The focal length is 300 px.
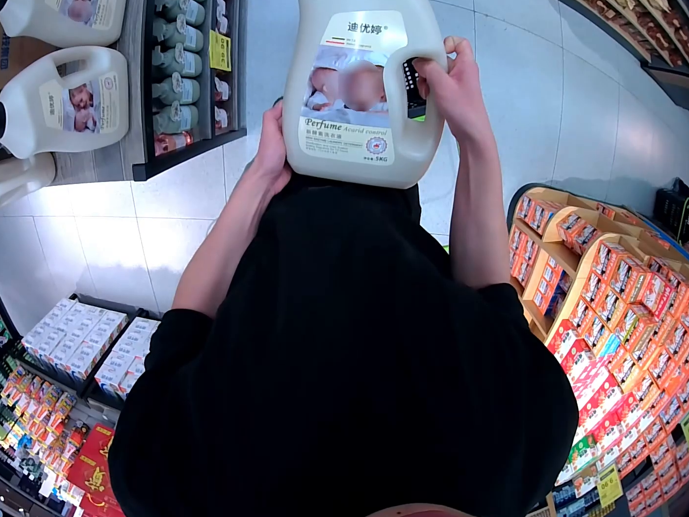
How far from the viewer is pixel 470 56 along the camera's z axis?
282mm

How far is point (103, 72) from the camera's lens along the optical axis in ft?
1.111

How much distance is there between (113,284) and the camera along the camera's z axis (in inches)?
67.30

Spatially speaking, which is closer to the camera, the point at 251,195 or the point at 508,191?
the point at 251,195

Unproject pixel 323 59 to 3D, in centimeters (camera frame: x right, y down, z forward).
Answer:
(-1.5, -21.2, 27.2)

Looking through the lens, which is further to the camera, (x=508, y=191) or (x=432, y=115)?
(x=508, y=191)

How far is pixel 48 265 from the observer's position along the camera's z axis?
1.727 meters

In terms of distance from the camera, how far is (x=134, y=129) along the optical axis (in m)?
0.484

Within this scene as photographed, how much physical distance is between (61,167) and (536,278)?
1910mm

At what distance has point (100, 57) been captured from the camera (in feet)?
1.089

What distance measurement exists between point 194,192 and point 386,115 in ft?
4.527

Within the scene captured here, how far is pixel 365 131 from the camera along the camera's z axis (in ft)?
1.139

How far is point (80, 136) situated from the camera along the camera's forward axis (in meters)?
0.334

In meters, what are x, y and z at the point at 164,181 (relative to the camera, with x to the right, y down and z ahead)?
(-0.961, -0.422, 1.382)

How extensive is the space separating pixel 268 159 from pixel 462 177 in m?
0.262

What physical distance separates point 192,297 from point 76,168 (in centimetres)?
55.4

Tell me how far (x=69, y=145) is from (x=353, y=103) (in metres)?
0.459

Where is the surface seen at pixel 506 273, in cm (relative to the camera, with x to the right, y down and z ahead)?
(23.6, 2.2, 39.1)

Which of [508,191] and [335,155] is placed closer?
[335,155]

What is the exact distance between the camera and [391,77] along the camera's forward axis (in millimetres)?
290

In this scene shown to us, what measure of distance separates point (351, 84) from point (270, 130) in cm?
13.6
